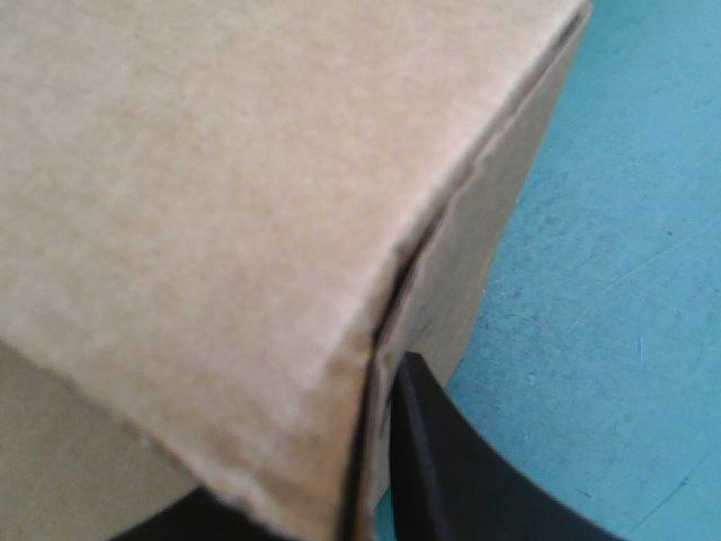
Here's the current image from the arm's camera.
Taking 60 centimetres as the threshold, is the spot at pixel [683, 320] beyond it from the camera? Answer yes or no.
no
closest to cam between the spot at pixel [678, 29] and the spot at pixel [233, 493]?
the spot at pixel [233, 493]
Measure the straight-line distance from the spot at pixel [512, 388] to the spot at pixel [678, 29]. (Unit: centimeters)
20.3 centimetres
